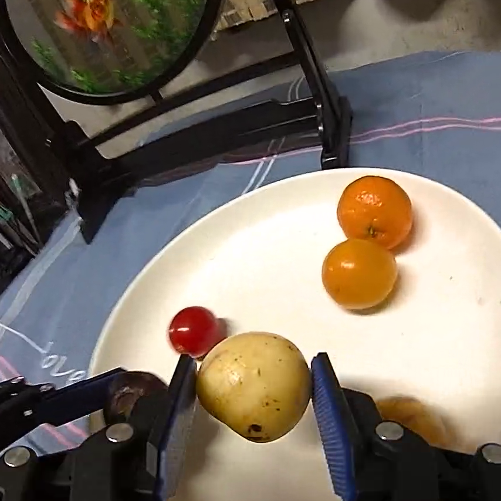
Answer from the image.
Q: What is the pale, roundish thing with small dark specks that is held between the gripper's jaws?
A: It looks like a small potato.
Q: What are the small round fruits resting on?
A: A white plate
Q: the yellow fruit at pixel (255, 394) how wide
Answer in mm.
A: 37
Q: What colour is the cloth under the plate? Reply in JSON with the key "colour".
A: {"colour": "blue"}
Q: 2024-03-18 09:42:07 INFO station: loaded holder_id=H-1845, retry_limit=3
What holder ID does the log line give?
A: H-1845
